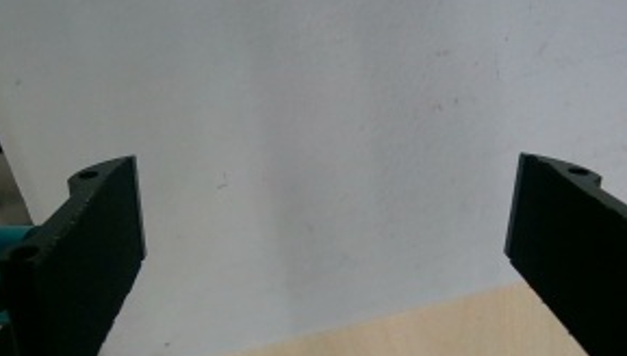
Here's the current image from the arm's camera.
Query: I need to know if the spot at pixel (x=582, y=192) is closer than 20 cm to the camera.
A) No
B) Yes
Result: B
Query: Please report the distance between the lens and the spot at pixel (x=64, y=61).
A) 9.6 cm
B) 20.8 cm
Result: B
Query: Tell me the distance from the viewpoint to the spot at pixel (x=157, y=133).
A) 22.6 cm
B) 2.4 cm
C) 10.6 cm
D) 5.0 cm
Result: A
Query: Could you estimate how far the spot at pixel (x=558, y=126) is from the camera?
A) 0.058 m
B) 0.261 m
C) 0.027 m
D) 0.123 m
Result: B
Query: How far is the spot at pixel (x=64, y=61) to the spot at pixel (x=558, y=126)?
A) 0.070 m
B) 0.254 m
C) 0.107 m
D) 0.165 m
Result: B
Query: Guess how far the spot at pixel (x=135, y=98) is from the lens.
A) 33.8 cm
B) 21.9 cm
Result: B
